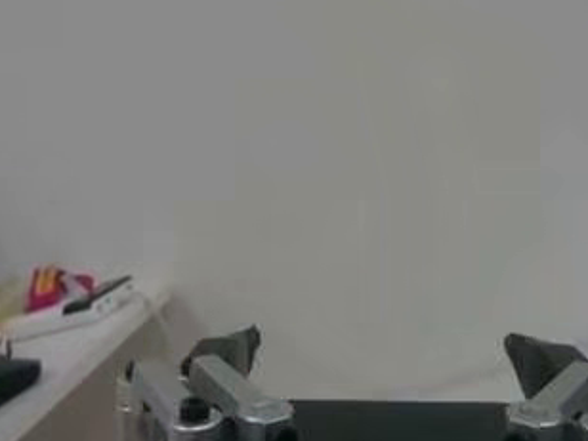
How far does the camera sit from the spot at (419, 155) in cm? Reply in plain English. Close to 64.5 centimeters.
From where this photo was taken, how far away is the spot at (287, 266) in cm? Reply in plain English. I'd estimate 69.8 centimeters.
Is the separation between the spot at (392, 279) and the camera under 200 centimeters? Yes.
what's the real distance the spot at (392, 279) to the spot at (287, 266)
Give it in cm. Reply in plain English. Straight line: 11.6 centimeters.
